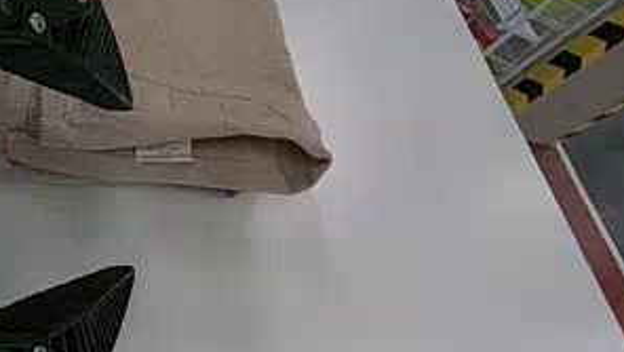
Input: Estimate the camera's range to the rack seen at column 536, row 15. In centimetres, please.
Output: 153.3 cm
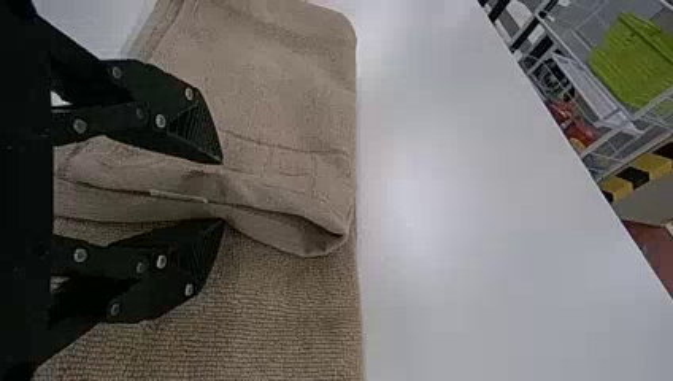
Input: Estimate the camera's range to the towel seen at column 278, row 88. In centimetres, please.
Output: 26.8 cm
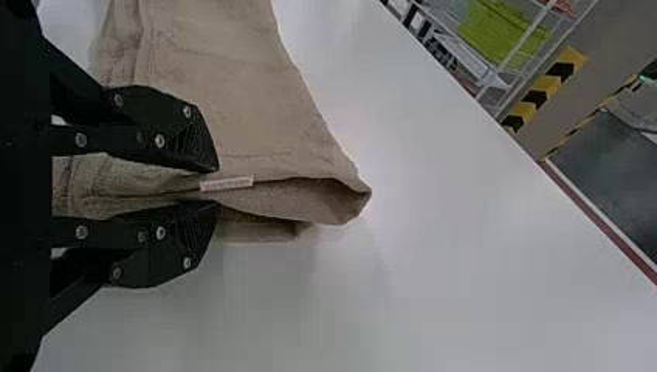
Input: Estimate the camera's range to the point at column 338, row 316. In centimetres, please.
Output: 21.2 cm
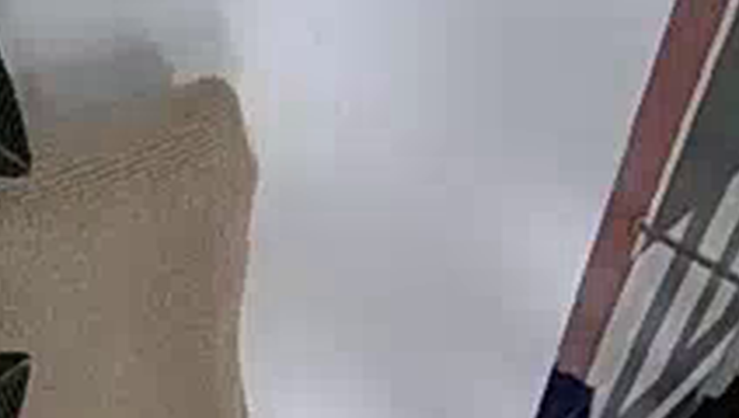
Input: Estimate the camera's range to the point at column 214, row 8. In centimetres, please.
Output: 25.4 cm
